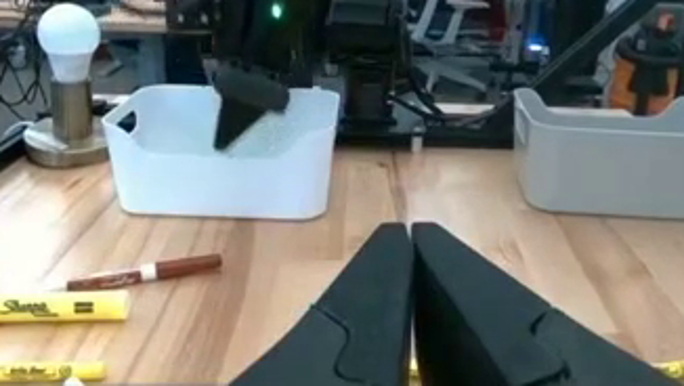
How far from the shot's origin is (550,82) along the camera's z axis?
75.5 cm

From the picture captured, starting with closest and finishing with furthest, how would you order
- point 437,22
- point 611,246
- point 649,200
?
point 611,246, point 649,200, point 437,22

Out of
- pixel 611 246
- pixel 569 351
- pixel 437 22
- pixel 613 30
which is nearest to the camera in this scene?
pixel 569 351

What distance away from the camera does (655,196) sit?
1.942ft

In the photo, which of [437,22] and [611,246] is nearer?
[611,246]

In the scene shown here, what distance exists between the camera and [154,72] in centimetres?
231.4

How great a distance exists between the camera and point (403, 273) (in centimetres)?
8.6

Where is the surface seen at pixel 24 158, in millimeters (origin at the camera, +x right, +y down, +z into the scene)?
(-330, -37, 707)

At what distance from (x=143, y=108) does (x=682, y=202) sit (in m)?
0.500

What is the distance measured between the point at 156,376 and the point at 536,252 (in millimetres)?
305

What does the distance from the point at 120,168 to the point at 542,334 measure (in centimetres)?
54.2

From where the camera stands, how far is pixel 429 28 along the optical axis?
3997 mm

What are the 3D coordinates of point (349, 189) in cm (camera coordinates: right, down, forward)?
(0.7, -0.4, 65.6)

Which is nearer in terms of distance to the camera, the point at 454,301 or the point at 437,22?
the point at 454,301

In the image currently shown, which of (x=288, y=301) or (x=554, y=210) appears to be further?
(x=554, y=210)

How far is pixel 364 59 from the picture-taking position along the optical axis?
0.729m

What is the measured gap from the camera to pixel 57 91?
686mm

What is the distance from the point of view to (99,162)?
0.704 meters

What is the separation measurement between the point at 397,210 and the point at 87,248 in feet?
0.855

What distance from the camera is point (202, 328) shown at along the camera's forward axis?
1.445 feet

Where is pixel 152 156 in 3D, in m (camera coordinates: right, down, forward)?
(-0.156, -0.031, 0.562)

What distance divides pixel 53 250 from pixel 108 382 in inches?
6.92

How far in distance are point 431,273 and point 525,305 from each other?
0.052 feet
